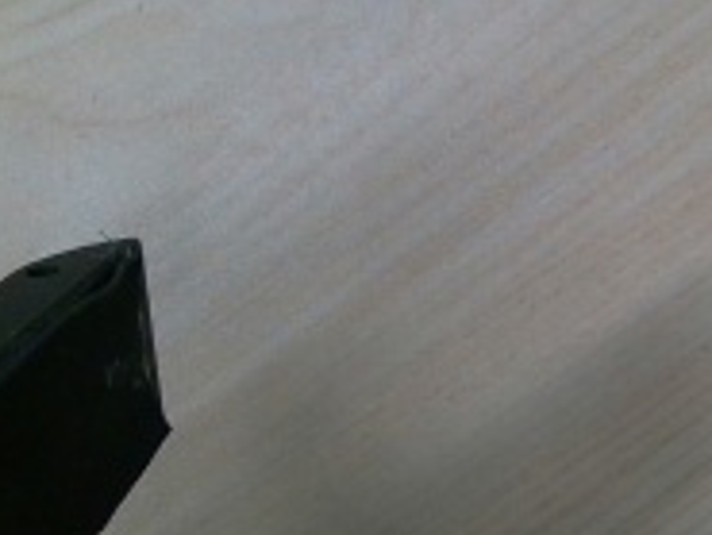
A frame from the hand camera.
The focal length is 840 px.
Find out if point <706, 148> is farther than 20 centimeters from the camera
Nope.
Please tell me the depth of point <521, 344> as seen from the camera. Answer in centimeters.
12.6 centimeters.
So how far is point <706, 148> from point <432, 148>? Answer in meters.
0.044 meters.
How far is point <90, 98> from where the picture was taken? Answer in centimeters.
14.0 centimeters.
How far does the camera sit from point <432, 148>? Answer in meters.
0.132 meters.
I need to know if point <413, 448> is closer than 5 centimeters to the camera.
Nope.
